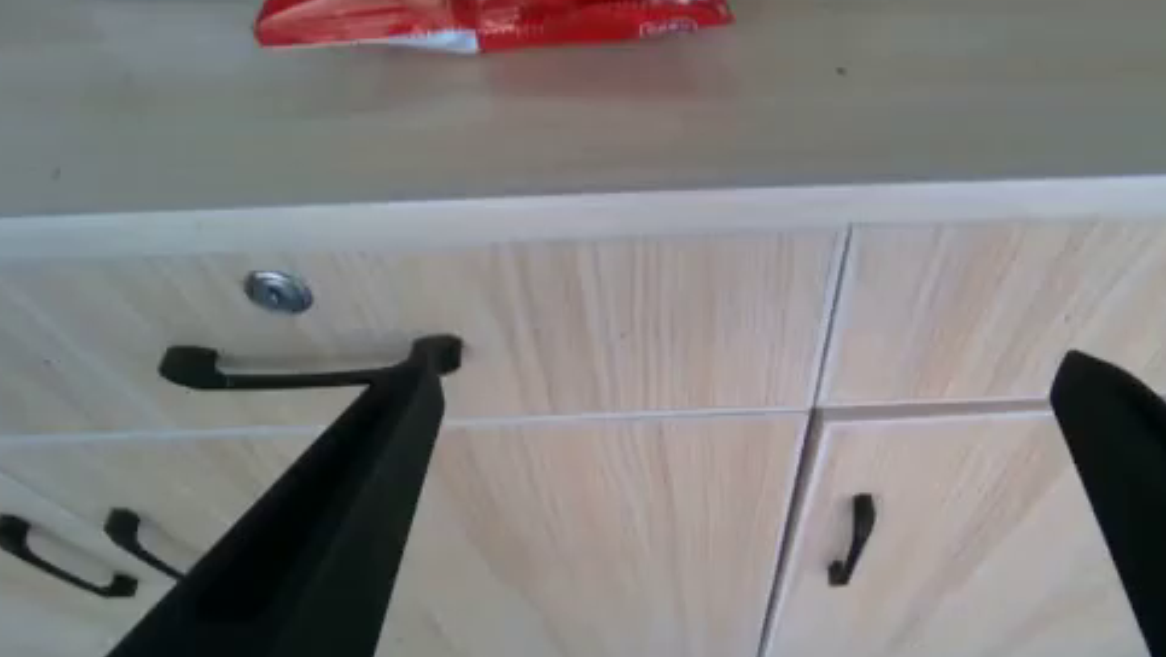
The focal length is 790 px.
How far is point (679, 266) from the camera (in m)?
0.305
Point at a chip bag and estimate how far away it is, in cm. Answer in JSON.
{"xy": [442, 15], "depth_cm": 28.8}
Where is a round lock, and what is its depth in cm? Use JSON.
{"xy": [276, 291], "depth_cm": 29.9}
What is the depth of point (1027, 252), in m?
0.312
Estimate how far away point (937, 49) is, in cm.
30.1
